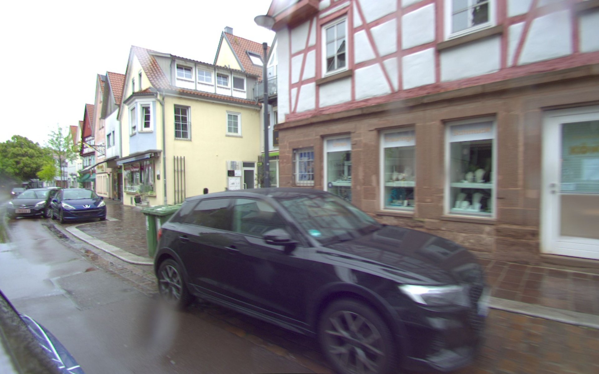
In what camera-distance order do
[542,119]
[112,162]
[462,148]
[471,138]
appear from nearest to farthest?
[542,119]
[471,138]
[462,148]
[112,162]

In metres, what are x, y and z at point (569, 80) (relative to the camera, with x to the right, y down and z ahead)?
(3.99, -1.49, 4.52)

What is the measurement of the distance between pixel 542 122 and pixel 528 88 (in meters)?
0.56

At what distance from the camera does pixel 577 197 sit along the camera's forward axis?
4.58 meters

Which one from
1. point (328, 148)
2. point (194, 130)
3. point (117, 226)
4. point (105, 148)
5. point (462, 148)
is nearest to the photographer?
point (462, 148)

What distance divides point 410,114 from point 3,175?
309ft

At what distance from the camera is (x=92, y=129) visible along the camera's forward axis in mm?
41995

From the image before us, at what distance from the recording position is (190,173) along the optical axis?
17696 millimetres

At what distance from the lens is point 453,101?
564cm

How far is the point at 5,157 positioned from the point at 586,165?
98.9m

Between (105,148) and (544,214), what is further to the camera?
(105,148)

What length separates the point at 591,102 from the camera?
4425mm

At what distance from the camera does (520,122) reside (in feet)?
16.1

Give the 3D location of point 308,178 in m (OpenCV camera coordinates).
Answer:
(0.37, -0.21, 8.34)

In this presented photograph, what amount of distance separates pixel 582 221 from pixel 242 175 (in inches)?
668

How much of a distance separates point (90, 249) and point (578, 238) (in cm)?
1003

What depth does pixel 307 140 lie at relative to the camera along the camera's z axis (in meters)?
8.14

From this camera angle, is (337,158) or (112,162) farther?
(112,162)

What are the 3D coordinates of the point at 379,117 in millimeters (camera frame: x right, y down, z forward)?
(1795, -1414, 6636)

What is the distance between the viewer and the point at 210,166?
1844cm

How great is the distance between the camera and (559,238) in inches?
186

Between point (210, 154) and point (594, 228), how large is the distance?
16916 millimetres
